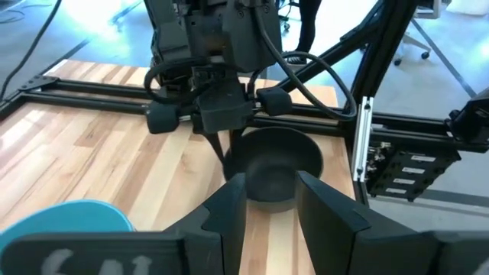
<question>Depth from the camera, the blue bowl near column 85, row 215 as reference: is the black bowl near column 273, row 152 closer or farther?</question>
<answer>Farther.</answer>
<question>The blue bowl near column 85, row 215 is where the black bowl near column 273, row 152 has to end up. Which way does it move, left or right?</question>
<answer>Left.</answer>
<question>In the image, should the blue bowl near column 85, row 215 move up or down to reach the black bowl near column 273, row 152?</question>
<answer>Up.</answer>
